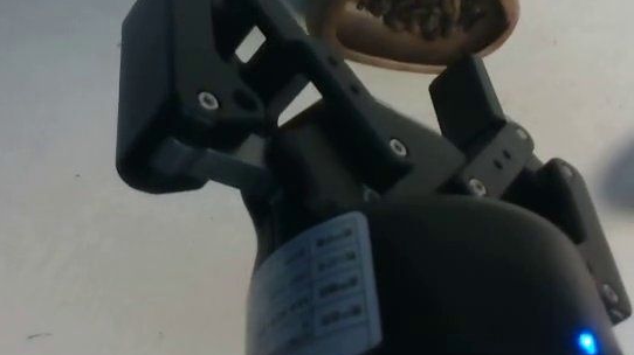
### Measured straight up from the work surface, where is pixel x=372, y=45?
It's 16 millimetres up.

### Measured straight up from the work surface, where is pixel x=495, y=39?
Its height is 18 millimetres.

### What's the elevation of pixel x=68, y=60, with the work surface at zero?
It's 0 millimetres up.

